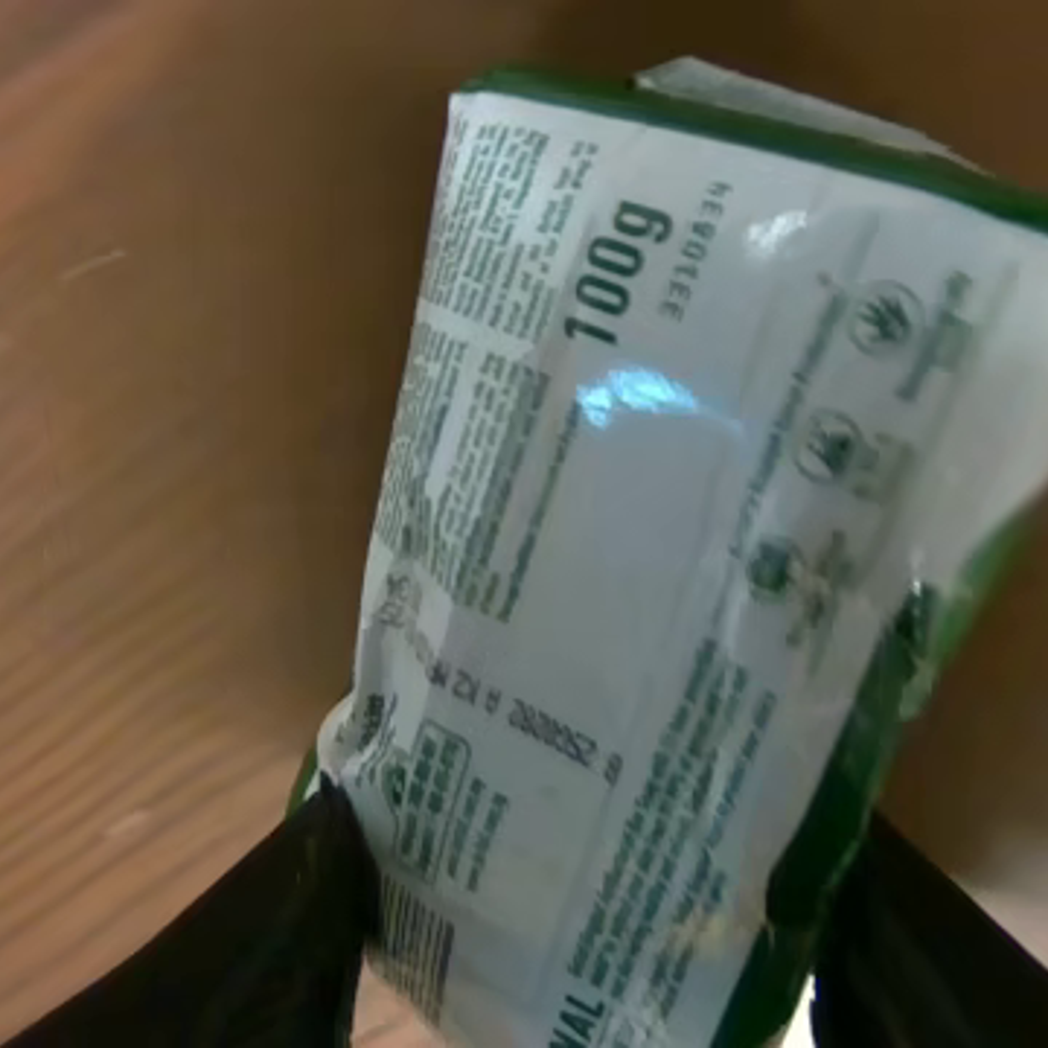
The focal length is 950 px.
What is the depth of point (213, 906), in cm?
6.8
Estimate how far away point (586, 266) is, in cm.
7.0
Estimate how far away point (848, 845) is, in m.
0.07
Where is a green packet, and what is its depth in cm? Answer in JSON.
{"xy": [764, 330], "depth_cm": 6.6}
